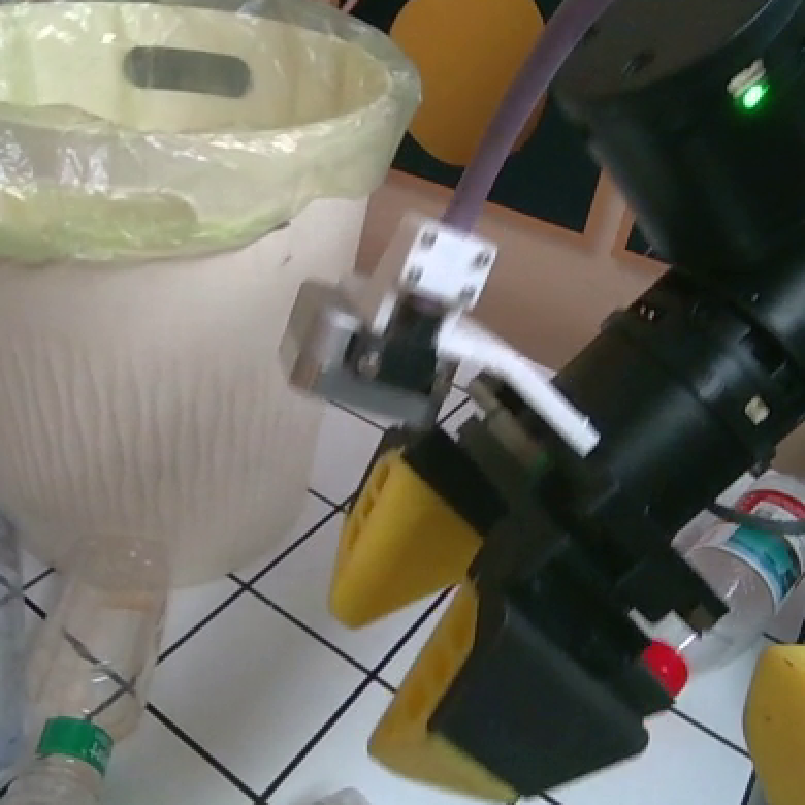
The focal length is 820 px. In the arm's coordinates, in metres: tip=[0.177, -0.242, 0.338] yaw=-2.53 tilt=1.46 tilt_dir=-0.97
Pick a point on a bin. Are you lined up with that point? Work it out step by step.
Bin: pixel (91, 382)
Spot straight below the gripper: below the image
Offset right in the image ≈ -0.108 m
Offset up in the image ≈ 0.282 m
Image right, in the arm's axes = (cos(yaw), sin(yaw)) = (cos(-2.53), sin(-2.53)) = (-0.819, -0.574)
Image up, in the arm's axes = (-sin(yaw), cos(yaw)) = (0.574, -0.819)
Move = offset right × image right + offset up × image up = -0.108 × (-0.819, -0.574) + 0.282 × (0.574, -0.819) = (0.250, -0.169) m
New position = tip + move = (0.177, -0.242) + (0.250, -0.169) = (0.427, -0.411) m
Length of the move = √(0.250² + (-0.169)²) = 0.302 m
Lined up (within 0.02 m)? 0.302 ≥ 0.02, so no
